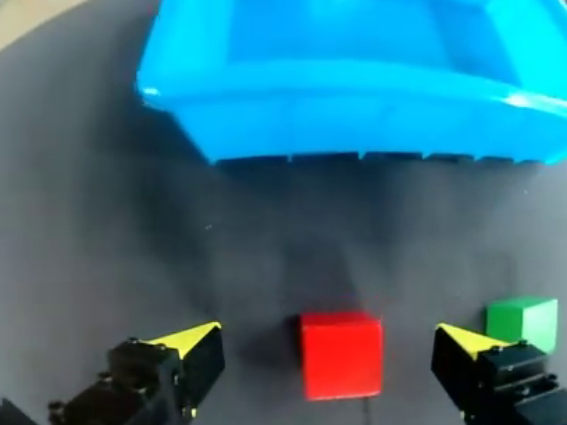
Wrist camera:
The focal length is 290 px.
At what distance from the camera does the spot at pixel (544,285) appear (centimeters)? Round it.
12 cm
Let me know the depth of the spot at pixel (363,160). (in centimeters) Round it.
14 cm
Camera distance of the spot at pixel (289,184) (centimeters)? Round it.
14 cm
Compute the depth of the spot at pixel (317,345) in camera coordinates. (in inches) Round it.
4 in
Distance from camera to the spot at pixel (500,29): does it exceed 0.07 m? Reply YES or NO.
YES
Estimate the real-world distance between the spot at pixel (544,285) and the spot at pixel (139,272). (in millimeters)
230 mm
